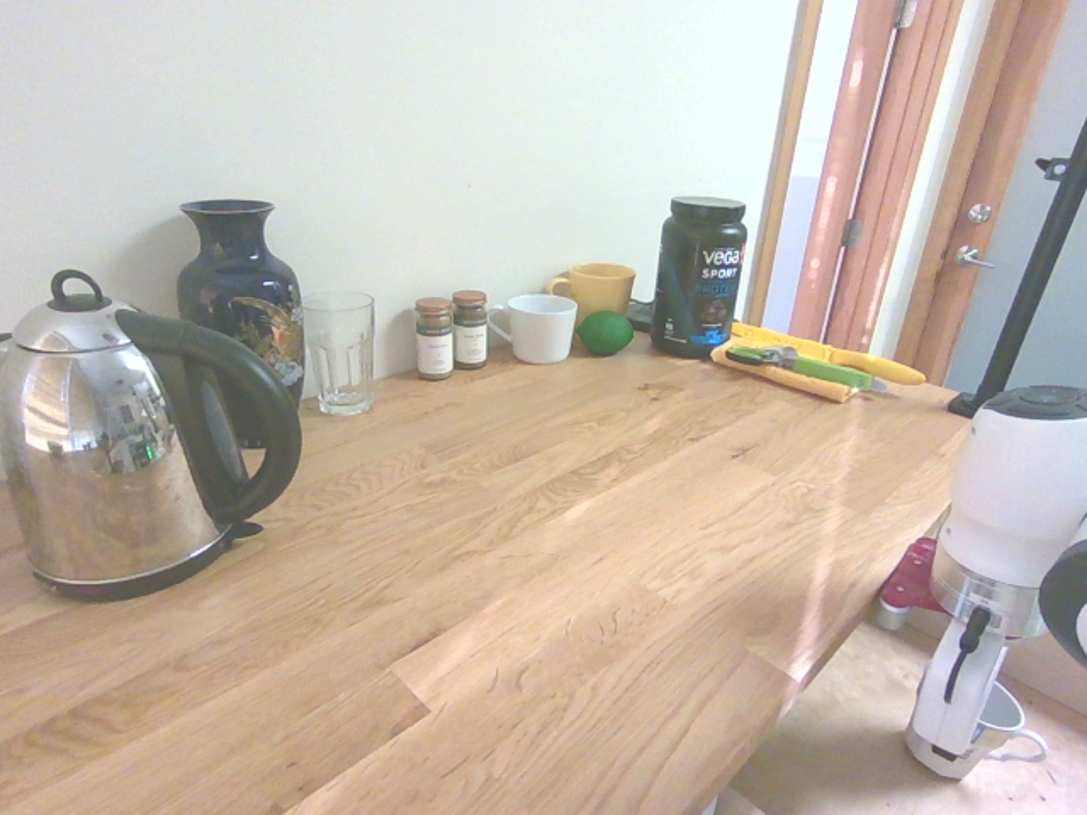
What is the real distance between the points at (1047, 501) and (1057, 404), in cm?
6.3
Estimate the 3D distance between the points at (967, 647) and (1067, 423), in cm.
16.5
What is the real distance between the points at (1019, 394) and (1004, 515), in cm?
8.4
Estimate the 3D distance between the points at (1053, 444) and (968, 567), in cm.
11.2
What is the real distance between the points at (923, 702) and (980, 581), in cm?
9.7
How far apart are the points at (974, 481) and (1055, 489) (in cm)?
4.6
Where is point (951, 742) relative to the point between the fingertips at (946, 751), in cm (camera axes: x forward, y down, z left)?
-11.9, -6.9, 7.0
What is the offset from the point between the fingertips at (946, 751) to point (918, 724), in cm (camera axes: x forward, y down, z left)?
-10.5, -7.5, 8.6
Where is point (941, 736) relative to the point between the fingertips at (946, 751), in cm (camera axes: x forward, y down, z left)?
-11.5, -7.1, 7.5
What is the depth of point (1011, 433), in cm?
43.2
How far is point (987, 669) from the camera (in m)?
0.457
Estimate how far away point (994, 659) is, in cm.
46.6
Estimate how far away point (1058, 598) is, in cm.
37.7
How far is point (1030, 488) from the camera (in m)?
0.429
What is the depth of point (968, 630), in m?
0.467
